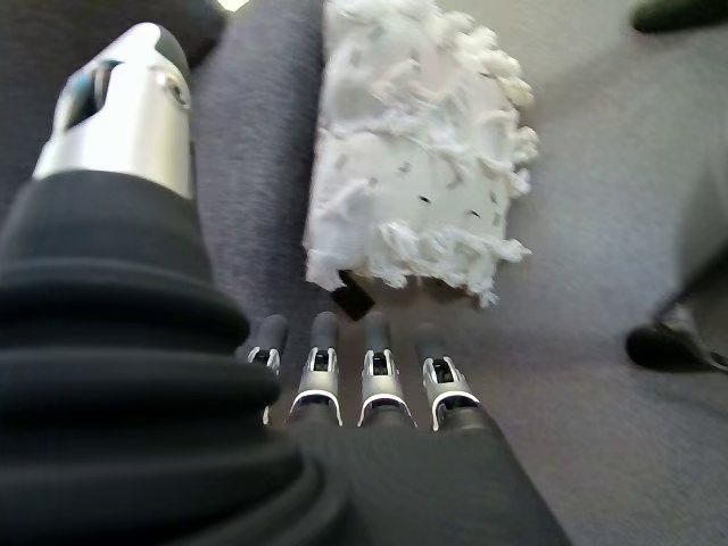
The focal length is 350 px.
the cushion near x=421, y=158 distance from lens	44 cm.
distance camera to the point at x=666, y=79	50 cm.
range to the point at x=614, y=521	48 cm.
